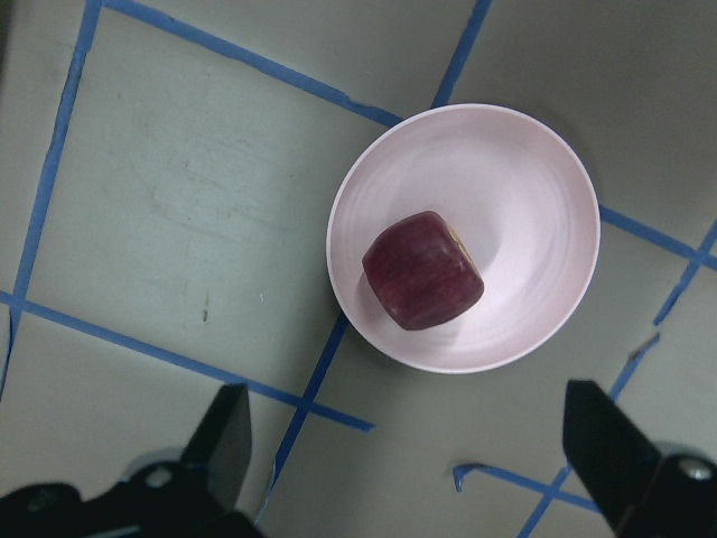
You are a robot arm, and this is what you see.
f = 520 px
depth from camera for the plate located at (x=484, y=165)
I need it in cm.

38.0

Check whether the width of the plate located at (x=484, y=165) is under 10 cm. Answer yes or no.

no

